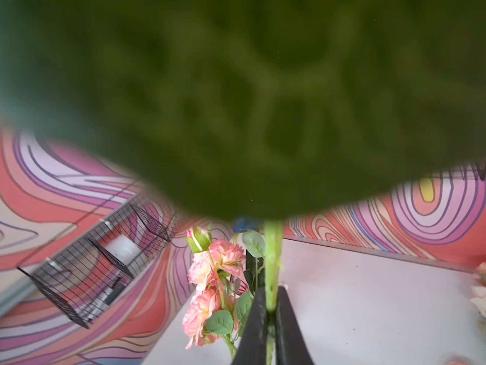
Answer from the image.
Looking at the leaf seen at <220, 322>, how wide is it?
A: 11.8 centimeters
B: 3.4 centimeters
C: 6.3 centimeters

B

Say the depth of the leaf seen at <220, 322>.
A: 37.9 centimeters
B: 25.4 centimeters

B

